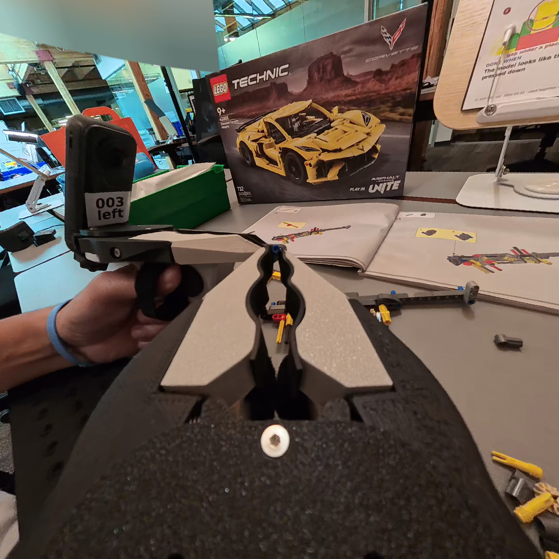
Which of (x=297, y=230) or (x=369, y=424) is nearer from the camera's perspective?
(x=369, y=424)

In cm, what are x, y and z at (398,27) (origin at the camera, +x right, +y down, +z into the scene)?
(17.1, -36.3, 33.8)

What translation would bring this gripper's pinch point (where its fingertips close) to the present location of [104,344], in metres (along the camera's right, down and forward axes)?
(-0.154, 0.073, 0.055)

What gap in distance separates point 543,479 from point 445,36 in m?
2.69

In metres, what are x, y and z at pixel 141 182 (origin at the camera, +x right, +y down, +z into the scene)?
(-0.257, -0.181, 0.437)

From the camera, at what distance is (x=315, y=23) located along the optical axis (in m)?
3.29

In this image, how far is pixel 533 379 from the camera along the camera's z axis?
17.3 cm

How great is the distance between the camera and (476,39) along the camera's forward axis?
1.024 feet

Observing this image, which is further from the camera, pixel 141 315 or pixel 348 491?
pixel 141 315

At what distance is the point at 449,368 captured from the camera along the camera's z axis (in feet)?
0.62

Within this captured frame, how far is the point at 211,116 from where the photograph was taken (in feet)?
4.83

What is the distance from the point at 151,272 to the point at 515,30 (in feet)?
1.63

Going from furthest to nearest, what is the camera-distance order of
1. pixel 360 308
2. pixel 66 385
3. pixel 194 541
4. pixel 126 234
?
pixel 66 385, pixel 126 234, pixel 360 308, pixel 194 541

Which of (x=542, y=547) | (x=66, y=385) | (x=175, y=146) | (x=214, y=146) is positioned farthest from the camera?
(x=175, y=146)

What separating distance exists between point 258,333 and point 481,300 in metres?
0.27

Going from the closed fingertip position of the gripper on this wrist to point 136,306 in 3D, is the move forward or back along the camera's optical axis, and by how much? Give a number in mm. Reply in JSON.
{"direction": "forward", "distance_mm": 53}

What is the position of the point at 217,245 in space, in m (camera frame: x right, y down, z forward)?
(-0.041, -0.023, 0.155)

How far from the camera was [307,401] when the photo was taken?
187 millimetres

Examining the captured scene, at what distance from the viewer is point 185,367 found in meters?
0.07

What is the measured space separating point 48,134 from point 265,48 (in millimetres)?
4180

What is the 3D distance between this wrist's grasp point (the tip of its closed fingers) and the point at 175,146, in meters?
1.71

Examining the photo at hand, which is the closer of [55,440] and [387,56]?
[55,440]

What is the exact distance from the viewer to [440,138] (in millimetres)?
3053

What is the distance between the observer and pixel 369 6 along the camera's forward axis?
9.167 feet

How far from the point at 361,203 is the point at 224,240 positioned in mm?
360

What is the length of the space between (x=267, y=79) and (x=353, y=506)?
567 millimetres

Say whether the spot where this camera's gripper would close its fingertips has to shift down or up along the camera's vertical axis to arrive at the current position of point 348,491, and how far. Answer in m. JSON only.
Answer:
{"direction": "down", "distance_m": 0.054}
